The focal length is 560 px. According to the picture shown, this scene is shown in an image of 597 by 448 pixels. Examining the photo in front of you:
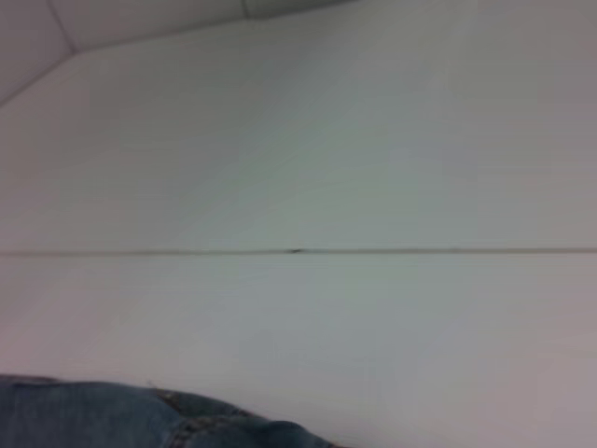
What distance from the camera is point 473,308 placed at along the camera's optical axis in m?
0.331

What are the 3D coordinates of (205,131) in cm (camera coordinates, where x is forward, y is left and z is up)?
(66.0, 11.5, 11.0)

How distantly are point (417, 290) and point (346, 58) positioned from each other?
44.3 cm

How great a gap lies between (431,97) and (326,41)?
0.916ft

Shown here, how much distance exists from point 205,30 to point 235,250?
0.657 m

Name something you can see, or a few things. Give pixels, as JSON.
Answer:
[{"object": "shorts", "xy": [113, 418]}]

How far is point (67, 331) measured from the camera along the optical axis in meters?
0.426

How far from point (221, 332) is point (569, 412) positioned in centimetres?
21.1

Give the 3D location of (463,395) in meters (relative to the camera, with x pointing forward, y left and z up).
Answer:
(0.288, -0.081, -0.086)

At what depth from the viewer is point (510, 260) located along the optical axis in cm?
35.3

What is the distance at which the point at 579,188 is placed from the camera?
39.1 centimetres

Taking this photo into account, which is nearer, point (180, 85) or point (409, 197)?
point (409, 197)

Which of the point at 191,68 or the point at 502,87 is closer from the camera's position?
the point at 502,87

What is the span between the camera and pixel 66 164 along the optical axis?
69.5 cm

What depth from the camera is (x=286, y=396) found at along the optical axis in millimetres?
319

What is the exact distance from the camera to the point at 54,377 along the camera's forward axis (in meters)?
0.389

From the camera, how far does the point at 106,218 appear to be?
55.3 cm

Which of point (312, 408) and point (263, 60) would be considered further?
point (263, 60)
